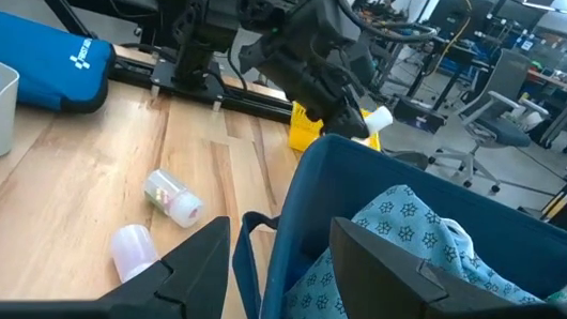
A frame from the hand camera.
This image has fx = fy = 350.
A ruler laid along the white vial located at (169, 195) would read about 6.7 cm.
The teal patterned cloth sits 22.2 cm from the camera.
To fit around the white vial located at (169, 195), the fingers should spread 3.1 cm.
